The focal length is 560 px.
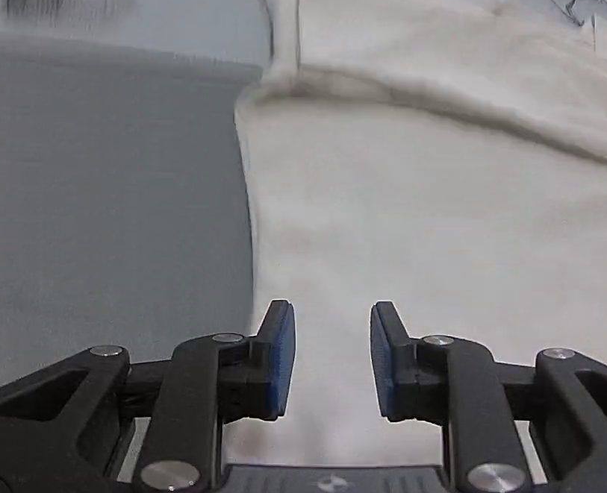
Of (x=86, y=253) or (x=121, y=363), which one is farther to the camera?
(x=86, y=253)

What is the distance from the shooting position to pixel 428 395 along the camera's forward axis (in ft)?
0.33

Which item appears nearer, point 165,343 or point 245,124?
point 165,343

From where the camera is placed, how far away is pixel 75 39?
37.3cm

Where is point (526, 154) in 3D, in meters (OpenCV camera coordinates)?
(0.167, -0.066, 0.390)

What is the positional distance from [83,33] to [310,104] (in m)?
0.18

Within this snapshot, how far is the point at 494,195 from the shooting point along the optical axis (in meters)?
0.37

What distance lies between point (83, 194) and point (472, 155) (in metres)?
0.27

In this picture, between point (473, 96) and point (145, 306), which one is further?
point (473, 96)

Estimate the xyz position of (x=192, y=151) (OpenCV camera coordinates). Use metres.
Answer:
(-0.071, -0.059, 0.346)

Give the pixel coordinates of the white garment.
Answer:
(487, 219)

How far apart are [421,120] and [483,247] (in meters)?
0.11

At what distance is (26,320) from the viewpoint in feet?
0.89

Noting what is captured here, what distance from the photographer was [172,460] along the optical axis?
0.07 m

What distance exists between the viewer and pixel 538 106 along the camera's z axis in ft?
1.32

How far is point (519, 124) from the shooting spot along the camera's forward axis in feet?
1.28

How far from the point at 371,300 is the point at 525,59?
279mm

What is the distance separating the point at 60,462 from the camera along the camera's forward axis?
0.211 feet
